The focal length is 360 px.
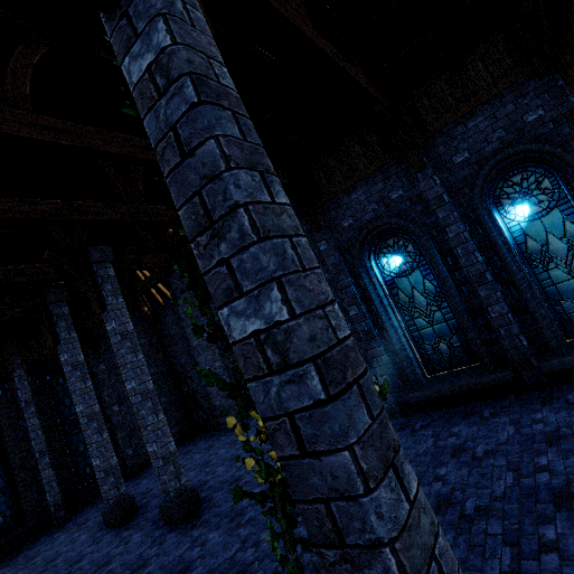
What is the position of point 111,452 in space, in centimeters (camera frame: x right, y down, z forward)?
(-532, 495, 1097)

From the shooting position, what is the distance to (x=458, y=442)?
23.3 ft

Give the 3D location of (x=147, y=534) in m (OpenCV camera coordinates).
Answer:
(-3.43, 5.99, 9.03)

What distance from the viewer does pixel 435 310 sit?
9033 mm

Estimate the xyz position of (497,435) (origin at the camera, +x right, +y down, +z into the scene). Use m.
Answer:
(3.76, 2.64, 6.76)

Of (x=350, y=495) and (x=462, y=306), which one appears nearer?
(x=350, y=495)

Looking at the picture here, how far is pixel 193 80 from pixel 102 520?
547 inches

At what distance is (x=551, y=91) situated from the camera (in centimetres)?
689

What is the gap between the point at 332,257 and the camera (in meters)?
9.79

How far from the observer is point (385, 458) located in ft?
5.64

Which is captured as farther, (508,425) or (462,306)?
(462,306)

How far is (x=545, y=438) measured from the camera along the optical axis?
6088mm

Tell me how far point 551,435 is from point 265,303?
6588 millimetres

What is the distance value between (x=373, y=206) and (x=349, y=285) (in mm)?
2160

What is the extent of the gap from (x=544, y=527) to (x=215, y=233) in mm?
5200

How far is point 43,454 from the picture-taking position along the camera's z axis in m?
13.5

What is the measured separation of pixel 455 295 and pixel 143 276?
48.7ft

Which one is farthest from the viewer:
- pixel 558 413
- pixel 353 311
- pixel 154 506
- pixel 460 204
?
pixel 154 506

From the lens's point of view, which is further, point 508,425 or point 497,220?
point 497,220

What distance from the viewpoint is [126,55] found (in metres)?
1.98

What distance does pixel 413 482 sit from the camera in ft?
5.98

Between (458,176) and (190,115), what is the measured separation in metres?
7.69

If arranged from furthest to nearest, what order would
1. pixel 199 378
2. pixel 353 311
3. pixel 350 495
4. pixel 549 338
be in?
pixel 199 378
pixel 353 311
pixel 549 338
pixel 350 495
